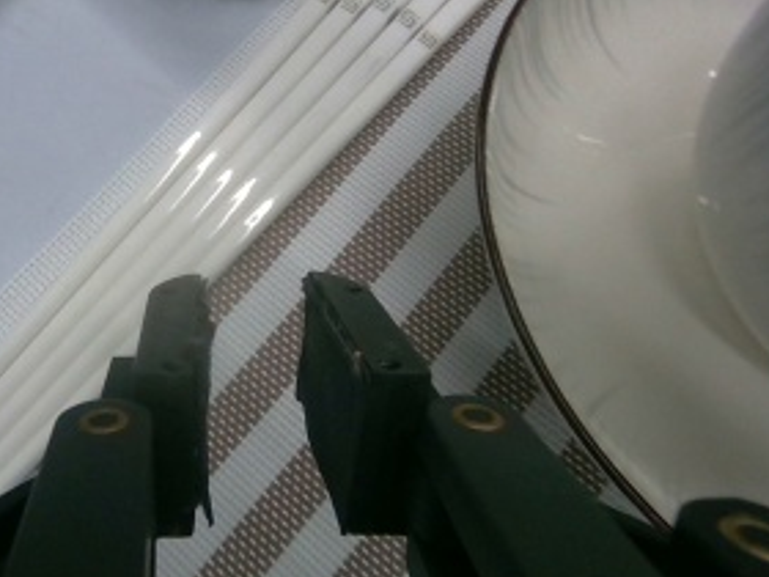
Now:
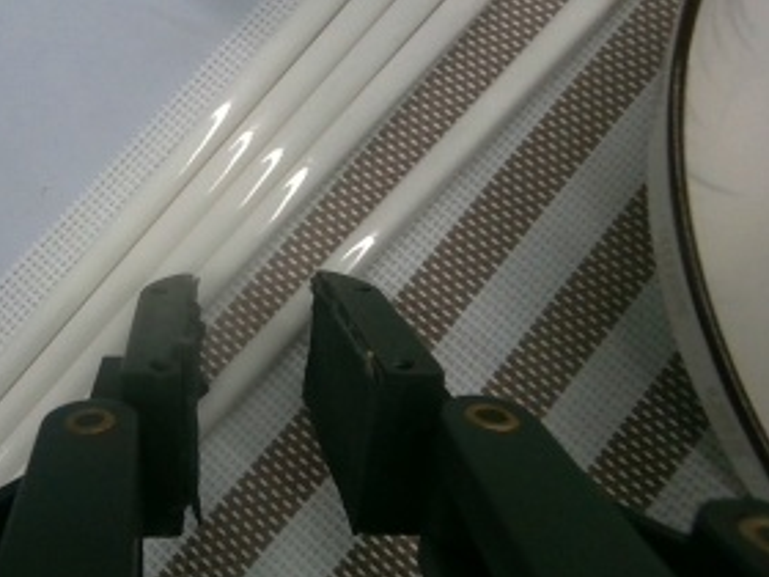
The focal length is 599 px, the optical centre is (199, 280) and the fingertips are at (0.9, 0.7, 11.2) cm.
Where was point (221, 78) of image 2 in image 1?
[183, 127]
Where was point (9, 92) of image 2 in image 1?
[25, 138]
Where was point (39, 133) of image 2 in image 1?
[47, 168]
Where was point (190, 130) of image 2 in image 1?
[159, 164]
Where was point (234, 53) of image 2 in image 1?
[194, 109]
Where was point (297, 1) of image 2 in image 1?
[242, 70]
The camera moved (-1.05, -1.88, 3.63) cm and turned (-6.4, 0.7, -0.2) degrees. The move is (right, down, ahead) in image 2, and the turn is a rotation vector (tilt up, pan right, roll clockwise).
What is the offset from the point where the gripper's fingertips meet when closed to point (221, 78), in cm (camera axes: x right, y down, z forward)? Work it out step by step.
Match in image 1: (183, 127)
Lens distortion: small
Without the rotation = (183, 127) rotated by (6.4, -0.7, 0.2) degrees = (176, 53)
Shift in x = 176 − 221 = -45 px
Pixels from centre = 176 − 199 = -23 px
Depth = (focal length × move right − pixels from centre × move ahead) ÷ shift = (599 × (-1.05) − (-23) × 3.63) ÷ (-45) = (-628.95 − (-83.49)) ÷ (-45) = -545.46 ÷ (-45) = 12.1 cm
Right of the camera = (x − centre x) × depth ÷ focal length = (221 − 199) × 12.1 ÷ 599 = 0.4 cm
Down from the camera = (y − centre y) × depth ÷ focal length = (78 − 280) × 12.1 ÷ 599 = -4.1 cm
Offset = (right, down, depth) − fingertips = (0.4, -4.1, 12.1) − (0.9, 0.7, 11.2) = (-0.5, -4.8, 0.9) cm
Would the fingertips close on that exact spot? no
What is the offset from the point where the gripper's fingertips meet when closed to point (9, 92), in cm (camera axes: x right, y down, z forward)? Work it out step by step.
Match in image 1: (25, 138)
Lens distortion: small
Without the rotation = (25, 138) rotated by (6.4, -0.7, 0.2) degrees = (12, 64)
Shift in y = 64 − 92 = -28 px
Pixels from centre = 64 − 280 = -216 px
Depth = (focal length × move down − pixels from centre × move ahead) ÷ shift = (599 × (-1.88) − (-216) × 3.63) ÷ (-28) = (-1126.12 − (-784.08)) ÷ (-28) = -342.04 ÷ (-28) = 12.2 cm
Right of the camera = (x − centre x) × depth ÷ focal length = (9 − 199) × 12.2 ÷ 599 = -3.9 cm
Down from the camera = (y − centre y) × depth ÷ focal length = (92 − 280) × 12.2 ÷ 599 = -3.8 cm
Offset = (right, down, depth) − fingertips = (-3.9, -3.8, 12.2) − (0.9, 0.7, 11.2) = (-4.8, -4.5, 1.0) cm
Would the fingertips close on that exact spot? no
